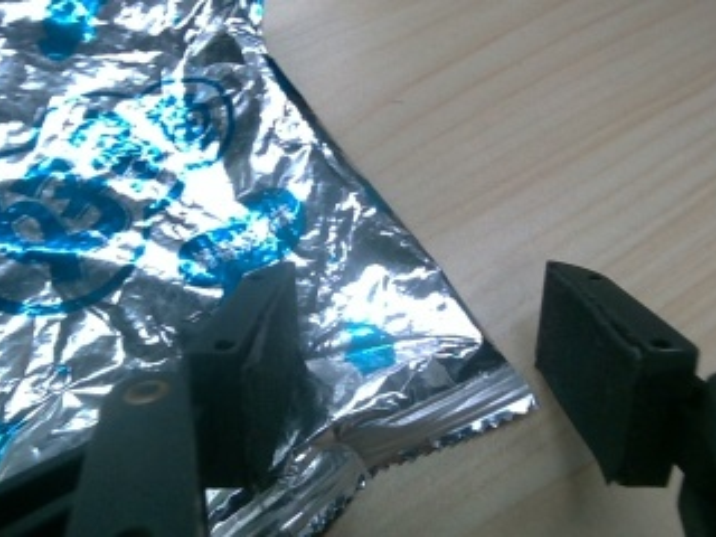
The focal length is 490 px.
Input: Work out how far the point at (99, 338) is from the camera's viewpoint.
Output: 9.0 centimeters
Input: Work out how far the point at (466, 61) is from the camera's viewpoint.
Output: 14.9 centimeters
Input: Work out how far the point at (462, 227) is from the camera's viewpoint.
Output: 12.3 centimeters
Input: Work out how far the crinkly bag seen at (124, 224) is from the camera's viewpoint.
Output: 9.8 centimeters
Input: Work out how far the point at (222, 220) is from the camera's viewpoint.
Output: 9.9 centimeters
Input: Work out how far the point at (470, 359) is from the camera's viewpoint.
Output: 10.4 centimeters
